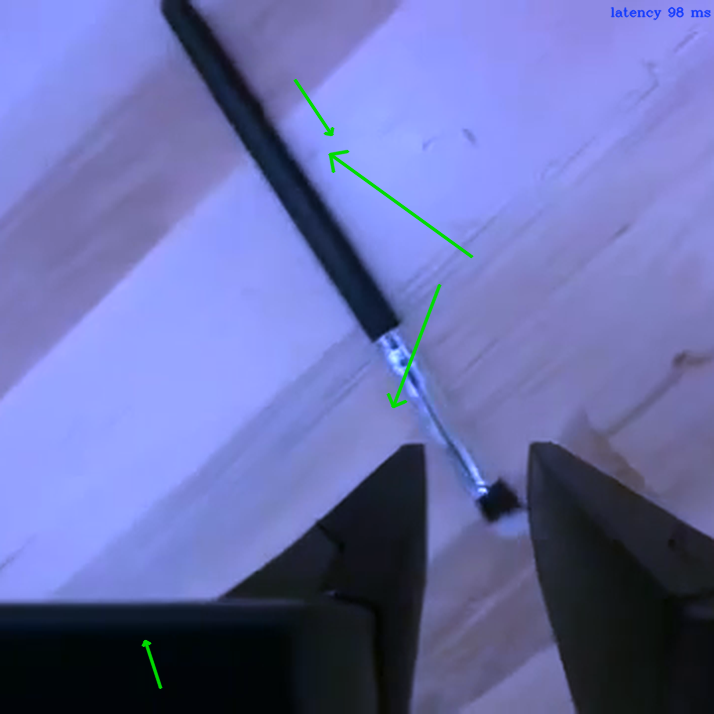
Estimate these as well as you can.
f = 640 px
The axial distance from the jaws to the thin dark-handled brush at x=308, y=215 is 45 mm.
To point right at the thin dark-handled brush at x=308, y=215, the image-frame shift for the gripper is up.
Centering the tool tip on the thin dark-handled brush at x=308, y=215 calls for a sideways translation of 36 mm left.
